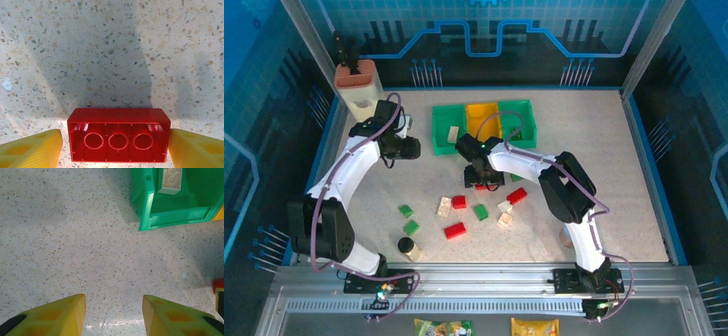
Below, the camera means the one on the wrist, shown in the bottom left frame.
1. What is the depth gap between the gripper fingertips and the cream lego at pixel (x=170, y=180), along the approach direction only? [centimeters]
18.1 cm
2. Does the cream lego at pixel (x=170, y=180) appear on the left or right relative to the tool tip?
right
